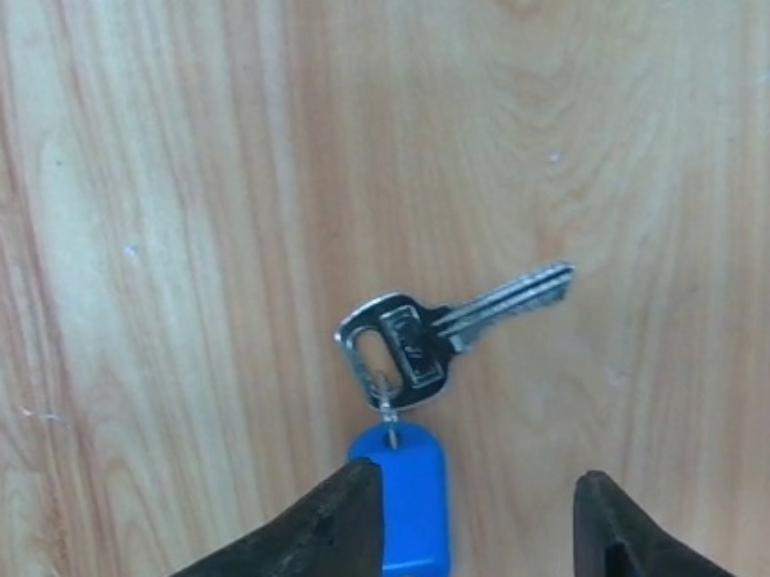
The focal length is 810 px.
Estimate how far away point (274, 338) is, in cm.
17.0
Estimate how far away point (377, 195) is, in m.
0.17
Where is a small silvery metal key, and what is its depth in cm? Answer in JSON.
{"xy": [429, 334], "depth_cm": 17.5}
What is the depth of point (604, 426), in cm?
19.2
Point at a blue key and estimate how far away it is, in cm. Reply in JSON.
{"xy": [413, 463], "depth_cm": 17.9}
